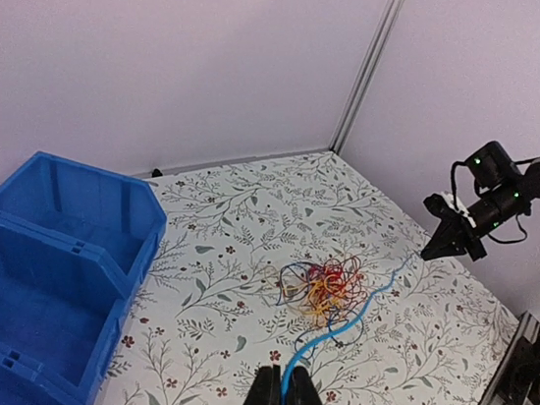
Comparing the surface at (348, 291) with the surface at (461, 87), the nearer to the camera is the surface at (348, 291).
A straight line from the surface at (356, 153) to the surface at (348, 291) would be fifty-four centimetres long.
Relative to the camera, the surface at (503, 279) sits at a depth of sixty-eight centimetres.
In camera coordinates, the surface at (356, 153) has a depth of ninety-eight centimetres.
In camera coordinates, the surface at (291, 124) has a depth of eighty-six centimetres.
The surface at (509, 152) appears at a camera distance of sixty-three centimetres.
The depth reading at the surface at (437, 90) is seventy-four centimetres.
